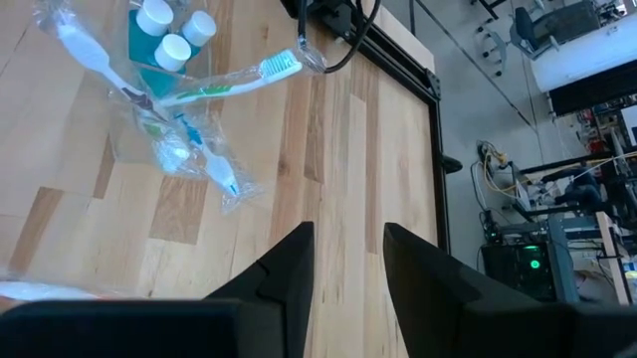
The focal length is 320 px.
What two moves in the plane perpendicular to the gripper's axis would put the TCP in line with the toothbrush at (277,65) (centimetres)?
The gripper should go 3.8 cm to the left and 5.2 cm up.

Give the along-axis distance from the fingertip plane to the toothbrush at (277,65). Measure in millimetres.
Something like 128 mm.

